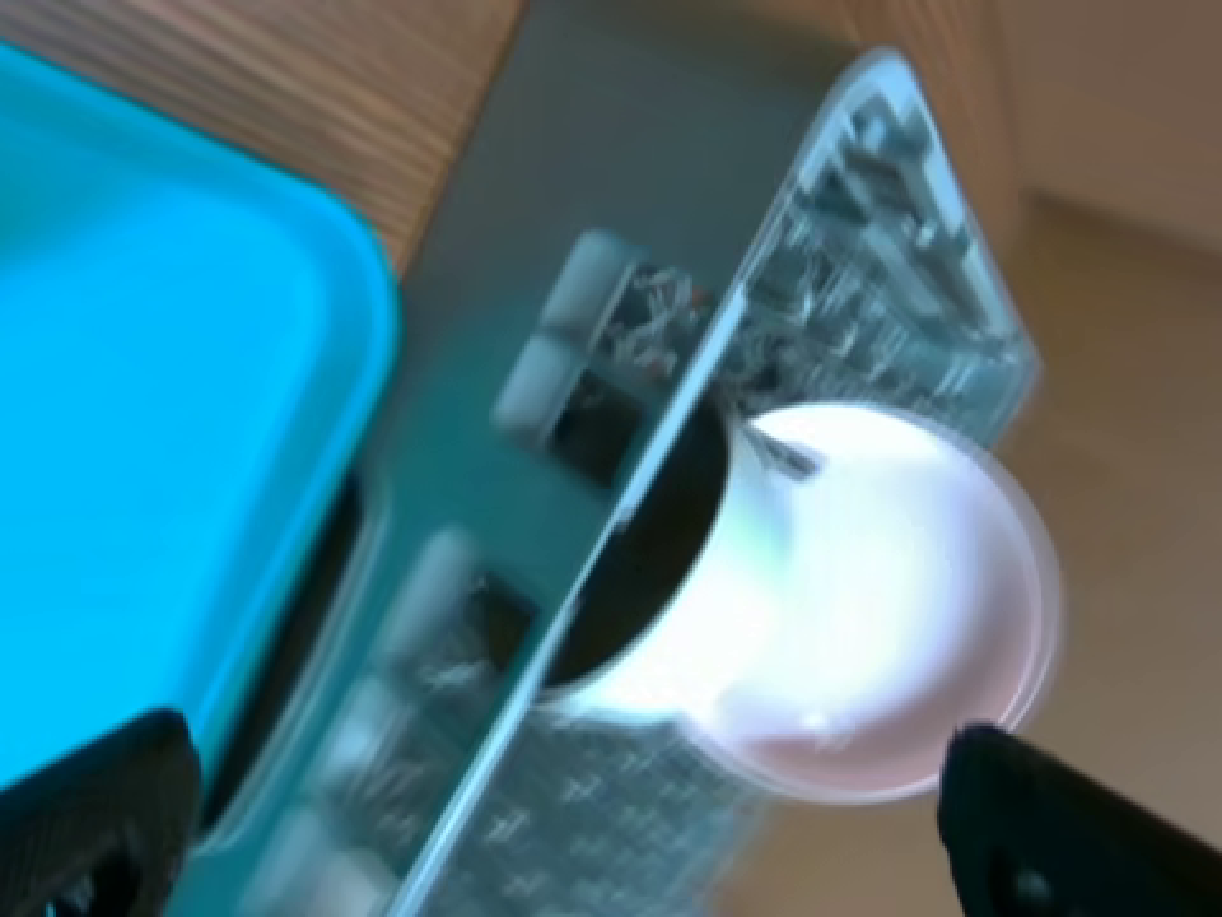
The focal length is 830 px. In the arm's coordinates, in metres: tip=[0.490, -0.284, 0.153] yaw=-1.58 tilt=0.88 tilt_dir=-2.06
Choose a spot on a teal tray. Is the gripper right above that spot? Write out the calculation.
Teal tray: pixel (75, 306)
Spot straight below the gripper: (7, 236)
Error right in the image ≈ 0.005 m
Error up in the image ≈ -0.021 m
Image right, in the arm's axes = (cos(yaw), sin(yaw)) = (cos(-1.58), sin(-1.58)) = (-0.009, -1.000)
Image up, in the arm's axes = (-sin(yaw), cos(yaw)) = (1.000, -0.009)
Move = error right * image right + error up * image up = 0.005 * (-0.009, -1.000) + (-0.021) * (1.000, -0.009) = (-0.021, -0.005) m
New position = tip + move = (0.490, -0.284) + (-0.021, -0.005) = (0.469, -0.289) m
Length of the move = sqrt((-0.021)^2 + (-0.005)^2) = 0.022 m
Lined up (within 0.02 m)? 0.022 >= 0.02, so no
